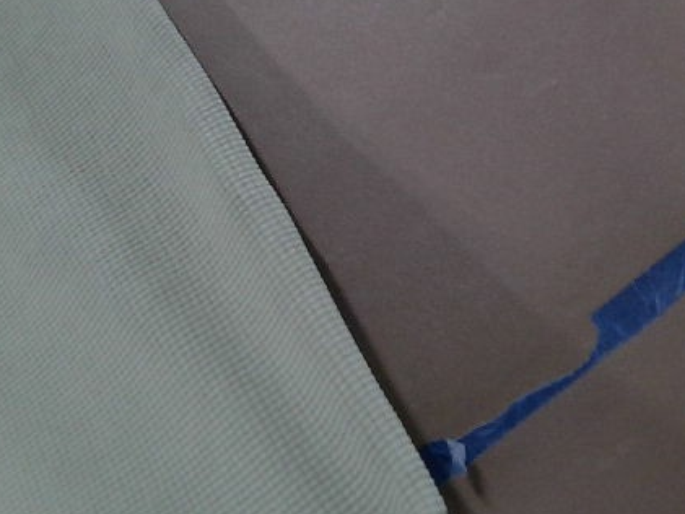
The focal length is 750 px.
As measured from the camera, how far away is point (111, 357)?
22.1cm

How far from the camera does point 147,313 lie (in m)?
0.220

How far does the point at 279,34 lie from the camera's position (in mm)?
216

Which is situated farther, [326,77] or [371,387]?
[326,77]

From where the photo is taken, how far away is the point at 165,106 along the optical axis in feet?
0.730

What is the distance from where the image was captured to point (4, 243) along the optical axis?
236 mm

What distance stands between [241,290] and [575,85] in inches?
4.10

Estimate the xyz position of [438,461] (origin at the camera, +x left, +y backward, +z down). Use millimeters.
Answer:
(-24, -193, 52)

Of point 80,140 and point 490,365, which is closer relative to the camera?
point 490,365

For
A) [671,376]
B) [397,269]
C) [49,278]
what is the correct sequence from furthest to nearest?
[49,278]
[397,269]
[671,376]

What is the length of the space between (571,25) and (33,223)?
0.168 meters

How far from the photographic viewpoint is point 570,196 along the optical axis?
18.8 centimetres

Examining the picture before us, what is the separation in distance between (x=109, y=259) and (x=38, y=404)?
0.153ft

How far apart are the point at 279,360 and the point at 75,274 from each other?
0.238ft

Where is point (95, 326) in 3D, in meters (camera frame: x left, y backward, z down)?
(0.072, -0.224, 0.020)

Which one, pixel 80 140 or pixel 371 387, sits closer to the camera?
pixel 371 387

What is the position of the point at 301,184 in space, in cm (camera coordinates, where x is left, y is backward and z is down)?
(1.1, -21.1, -2.0)

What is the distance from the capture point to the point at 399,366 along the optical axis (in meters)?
0.198

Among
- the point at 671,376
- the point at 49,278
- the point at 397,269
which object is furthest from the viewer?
the point at 49,278

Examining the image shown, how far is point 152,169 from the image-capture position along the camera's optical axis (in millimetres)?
224

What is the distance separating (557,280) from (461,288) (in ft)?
0.080

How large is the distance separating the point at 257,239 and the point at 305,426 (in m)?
0.052

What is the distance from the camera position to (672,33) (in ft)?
0.599
